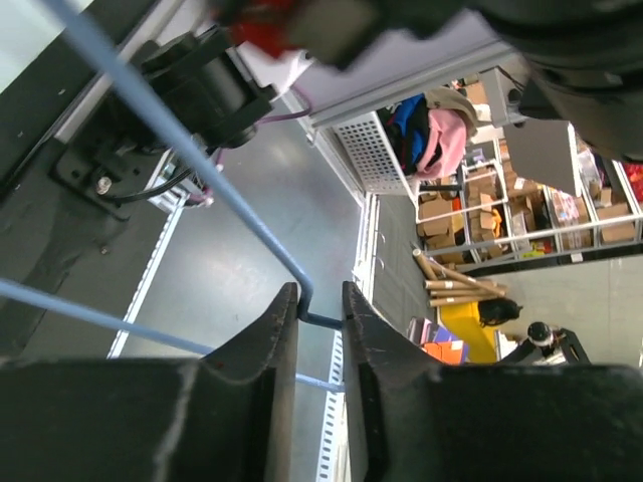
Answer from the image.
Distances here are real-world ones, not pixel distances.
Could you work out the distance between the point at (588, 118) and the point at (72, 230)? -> ~34 cm
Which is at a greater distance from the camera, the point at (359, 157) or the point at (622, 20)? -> The point at (359, 157)
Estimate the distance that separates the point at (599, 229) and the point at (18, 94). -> ~426 cm
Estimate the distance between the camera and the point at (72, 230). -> ~31 cm
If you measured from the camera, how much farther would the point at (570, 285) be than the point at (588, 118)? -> ~386 cm
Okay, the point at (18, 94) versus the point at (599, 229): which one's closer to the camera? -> The point at (18, 94)
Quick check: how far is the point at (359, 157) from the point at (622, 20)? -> ~74 cm
